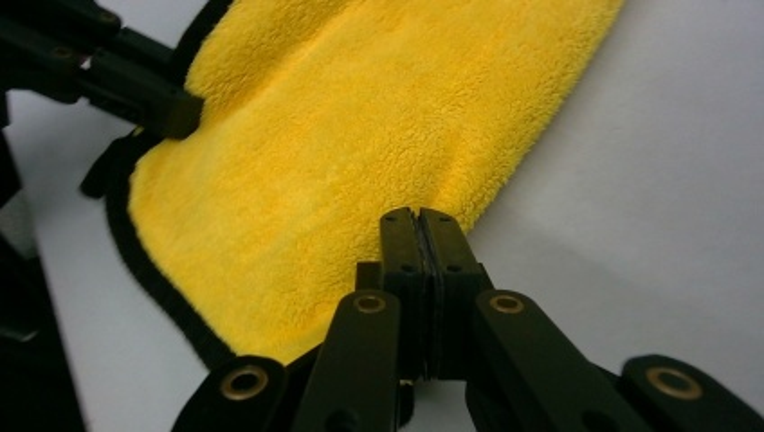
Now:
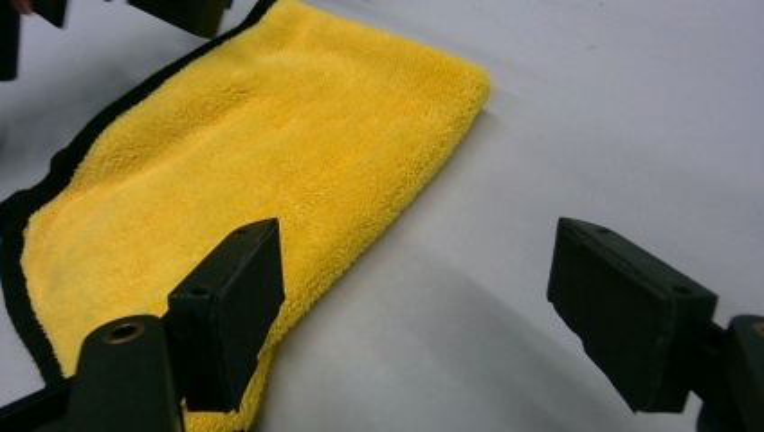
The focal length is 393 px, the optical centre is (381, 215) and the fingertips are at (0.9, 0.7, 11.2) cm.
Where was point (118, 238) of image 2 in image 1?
[232, 174]
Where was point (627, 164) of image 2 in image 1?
out of view
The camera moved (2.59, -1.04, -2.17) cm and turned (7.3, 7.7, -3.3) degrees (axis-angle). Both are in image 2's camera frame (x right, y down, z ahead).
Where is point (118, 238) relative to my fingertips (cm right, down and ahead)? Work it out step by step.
Match in image 1: (232, 174)
Lens distortion: too large to triangulate
Estimated depth: about 17.2 cm
Right of the camera = (x - centre x) * depth / focal length = (118 - 381) * 17.2 / 393 = -11.5 cm
Down from the camera = (y - centre y) * depth / focal length = (238 - 215) * 17.2 / 393 = 1.0 cm
From the fingertips = (right, down, depth) - fingertips = (-11.5, 1.0, 17.2) - (0.9, 0.7, 11.2) = (-12.4, 0.3, 6.0) cm
Between the fingers? no
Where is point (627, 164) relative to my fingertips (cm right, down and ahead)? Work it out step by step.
Match in image 1: out of view, so can't triangulate
Estimated depth: about 16.0 cm
Right of the camera = (x - centre x) * depth / focal length = (627 - 381) * 16.0 / 393 = 10.0 cm
Down from the camera = (y - centre y) * depth / focal length = (164 - 215) * 16.0 / 393 = -2.1 cm
From the fingertips = (right, down, depth) - fingertips = (10.0, -2.1, 16.0) - (0.9, 0.7, 11.2) = (9.1, -2.8, 4.8) cm
Between the fingers? no
